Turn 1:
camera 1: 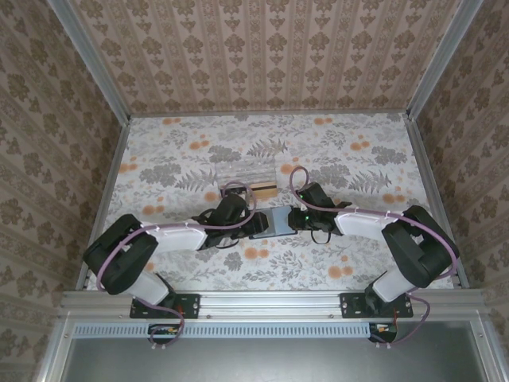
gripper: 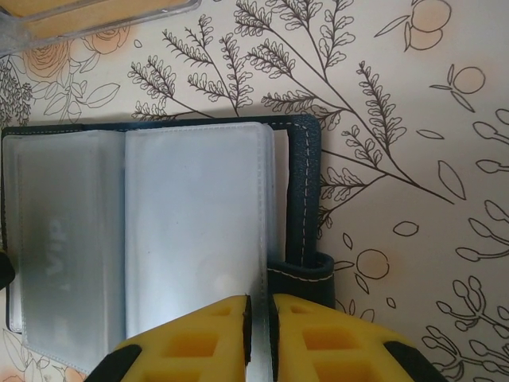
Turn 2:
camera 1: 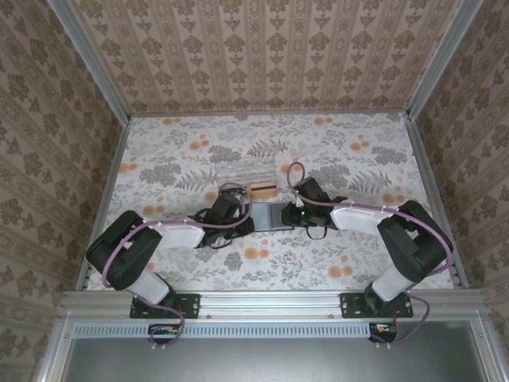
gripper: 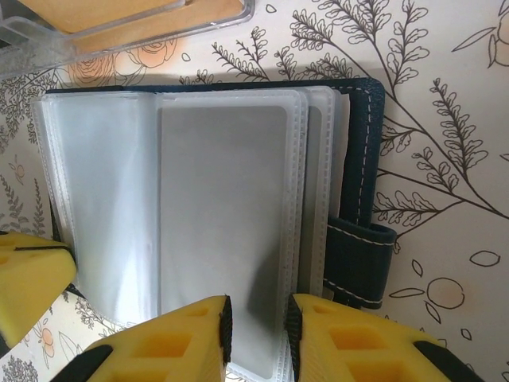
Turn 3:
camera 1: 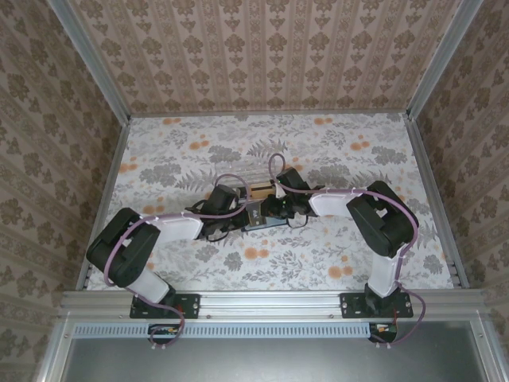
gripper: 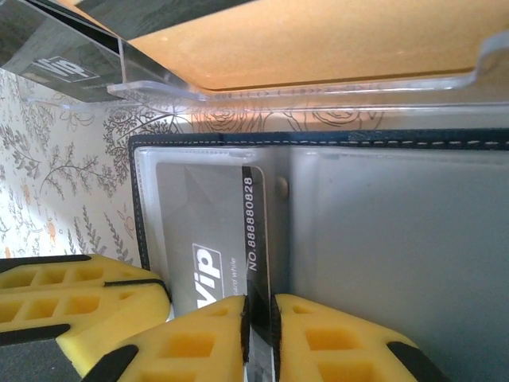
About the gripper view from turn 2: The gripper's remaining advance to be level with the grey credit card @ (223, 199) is 2.4 centimeters.
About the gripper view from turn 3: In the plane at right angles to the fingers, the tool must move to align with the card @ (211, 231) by 1.6 centimeters to the left and 1.8 centimeters up.
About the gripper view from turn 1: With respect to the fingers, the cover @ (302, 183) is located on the right.
